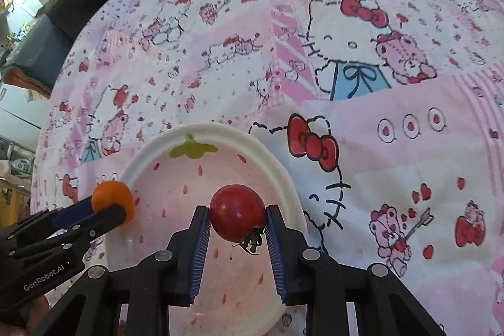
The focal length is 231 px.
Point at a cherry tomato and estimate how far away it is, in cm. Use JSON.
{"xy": [237, 217], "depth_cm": 11.0}
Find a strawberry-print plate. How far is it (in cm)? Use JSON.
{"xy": [209, 133], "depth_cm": 19.8}
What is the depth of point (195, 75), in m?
0.24
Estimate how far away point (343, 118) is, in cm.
15.4
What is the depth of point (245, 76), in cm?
20.9
